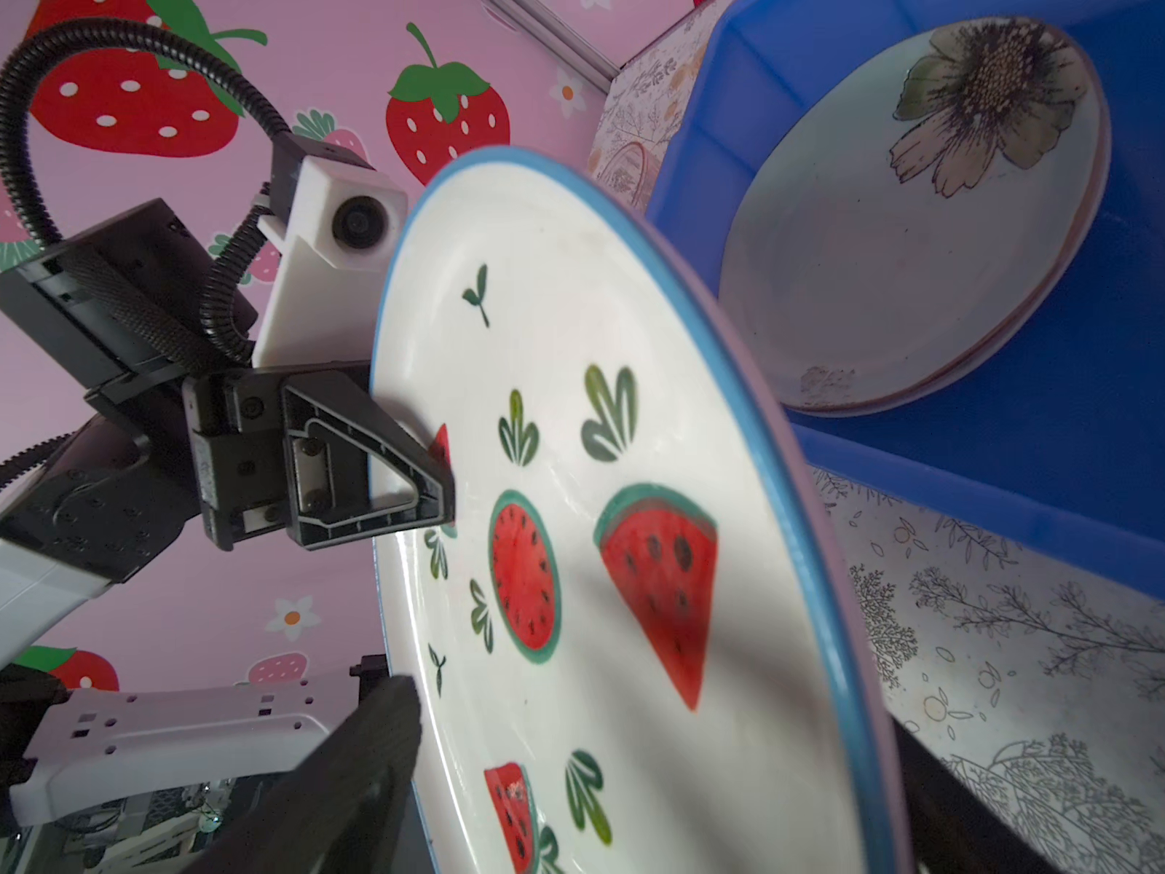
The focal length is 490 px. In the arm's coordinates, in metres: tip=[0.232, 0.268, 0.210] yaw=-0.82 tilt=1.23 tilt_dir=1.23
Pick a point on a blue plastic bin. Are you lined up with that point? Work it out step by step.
Blue plastic bin: at (1129, 444)
Where the gripper would land, going straight down: (637, 706)
Error right in the picture ≈ 0.076 m
Error up in the picture ≈ 0.081 m
Picture right, in the arm's axes = (cos(yaw), sin(yaw)) = (cos(-0.82), sin(-0.82)) = (0.682, -0.731)
Picture up, in the arm's axes = (-sin(yaw), cos(yaw)) = (0.731, 0.682)
Move = error right · picture right + error up · picture up = 0.076 · (0.682, -0.731) + 0.081 · (0.731, 0.682) = (0.111, 0.000) m
Target = tip + move = (0.232, 0.268) + (0.111, 0.000) = (0.343, 0.268) m
Distance to move = √(0.111² + 0.000²) = 0.111 m
Lined up (within 0.02 m)? 0.111 ≥ 0.02, so no
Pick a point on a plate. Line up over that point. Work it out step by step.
Plate: at (920, 205)
Where the gripper would land, going straight down: (637, 706)
Error right in the picture ≈ 0.052 m
Error up in the picture ≈ 0.213 m
Picture right, in the arm's axes = (cos(yaw), sin(yaw)) = (cos(-0.82), sin(-0.82)) = (0.682, -0.731)
Picture up, in the arm's axes = (-sin(yaw), cos(yaw)) = (0.731, 0.682)
Move = error right · picture right + error up · picture up = 0.052 · (0.682, -0.731) + 0.213 · (0.731, 0.682) = (0.191, 0.107) m
Target = tip + move = (0.232, 0.268) + (0.191, 0.107) = (0.423, 0.375) m
Distance to move = √(0.191² + 0.107²) = 0.219 m
Already lined up (within 0.02 m)? 0.219 ≥ 0.02, so no
